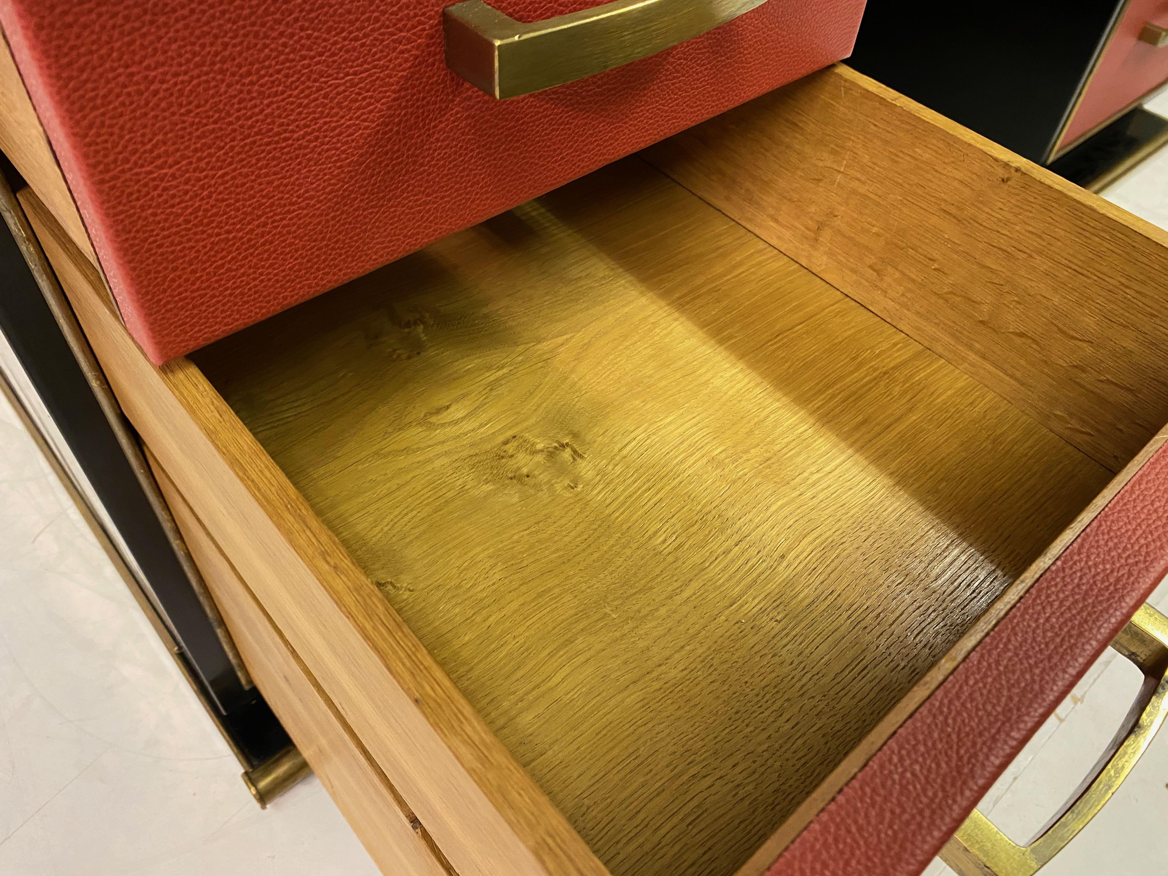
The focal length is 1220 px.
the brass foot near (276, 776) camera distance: 86.9 cm
